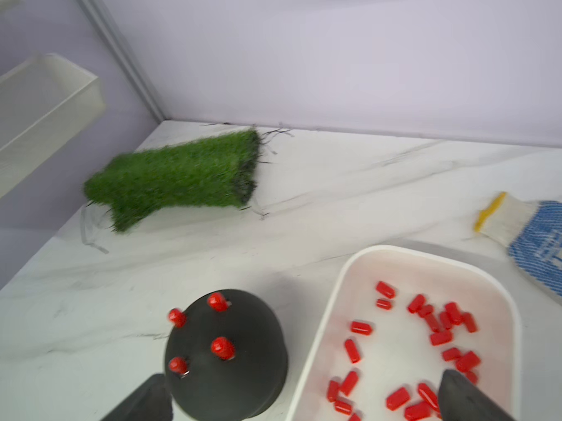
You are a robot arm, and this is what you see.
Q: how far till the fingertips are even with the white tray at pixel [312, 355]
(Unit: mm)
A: Roughly 123 mm.
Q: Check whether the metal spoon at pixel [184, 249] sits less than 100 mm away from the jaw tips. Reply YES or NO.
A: Not in frame.
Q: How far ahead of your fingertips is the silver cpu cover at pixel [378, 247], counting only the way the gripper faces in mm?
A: Not in view.
